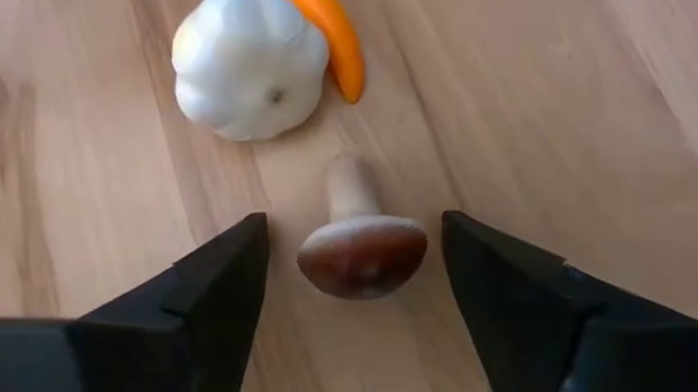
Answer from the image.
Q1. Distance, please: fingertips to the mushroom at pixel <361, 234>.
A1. 29 millimeters.

